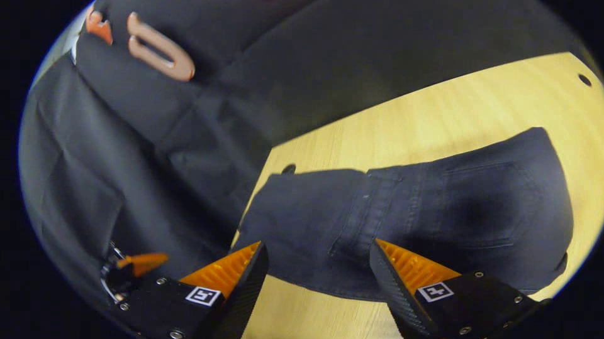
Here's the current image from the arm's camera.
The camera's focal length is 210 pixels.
### Which one is closer to the lens, the spot at pixel (x=433, y=32) or the spot at pixel (x=217, y=270), in this image?
spot at pixel (x=217, y=270)

### Checking: how far is the spot at pixel (x=217, y=270) from the spot at pixel (x=384, y=63) in m? Just the number.
0.441

### Would you say the spot at pixel (x=416, y=51) lies more than 0.11 meters from where the camera is? Answer yes or no.
yes

### How far is it from the spot at pixel (x=174, y=151) over to the spot at pixel (x=416, y=51) in m? Just the number.
0.732

### I'd like to know how much farther the spot at pixel (x=276, y=113) is than the spot at pixel (x=426, y=27) from where the camera is. Answer in m. Just the number.
0.251

### the depth at the spot at pixel (x=174, y=151) in m? Just the number.
0.566

### Please tell me the depth of the spot at pixel (x=384, y=63) as seen from the camera. Answer in m. Just the number.
0.327

